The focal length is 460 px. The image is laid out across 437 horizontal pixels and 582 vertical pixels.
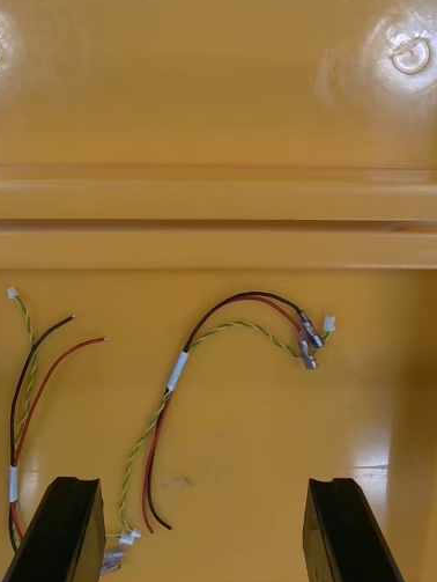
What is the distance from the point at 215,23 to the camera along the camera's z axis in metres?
0.211

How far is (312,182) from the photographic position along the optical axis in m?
0.175

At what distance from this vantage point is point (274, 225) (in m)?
0.178

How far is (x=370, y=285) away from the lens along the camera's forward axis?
0.831 ft

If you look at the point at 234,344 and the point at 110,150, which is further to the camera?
the point at 234,344

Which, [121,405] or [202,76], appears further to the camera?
[121,405]

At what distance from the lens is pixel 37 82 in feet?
0.698

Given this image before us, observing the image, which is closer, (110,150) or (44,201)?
(44,201)

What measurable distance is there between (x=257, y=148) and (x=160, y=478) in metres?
0.198

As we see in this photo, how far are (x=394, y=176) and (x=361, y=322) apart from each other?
0.265ft

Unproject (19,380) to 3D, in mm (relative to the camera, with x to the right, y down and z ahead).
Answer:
(-111, 50, 253)

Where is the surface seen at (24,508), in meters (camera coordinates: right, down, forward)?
(-0.117, 0.132, 0.277)

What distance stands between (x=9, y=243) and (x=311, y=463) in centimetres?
21.3

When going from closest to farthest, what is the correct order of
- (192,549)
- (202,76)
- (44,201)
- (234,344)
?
(44,201)
(202,76)
(234,344)
(192,549)

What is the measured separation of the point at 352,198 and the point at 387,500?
0.694 feet

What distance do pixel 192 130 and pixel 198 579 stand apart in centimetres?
27.6

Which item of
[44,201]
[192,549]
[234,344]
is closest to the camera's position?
[44,201]

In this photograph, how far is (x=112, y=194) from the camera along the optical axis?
0.169 m

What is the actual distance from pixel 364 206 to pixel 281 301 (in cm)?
8.7

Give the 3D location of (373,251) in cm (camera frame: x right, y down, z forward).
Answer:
(6.1, -1.6, 18.1)

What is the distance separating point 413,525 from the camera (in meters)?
0.301

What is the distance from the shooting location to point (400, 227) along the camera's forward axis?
182 mm

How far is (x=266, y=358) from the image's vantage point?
26.0cm
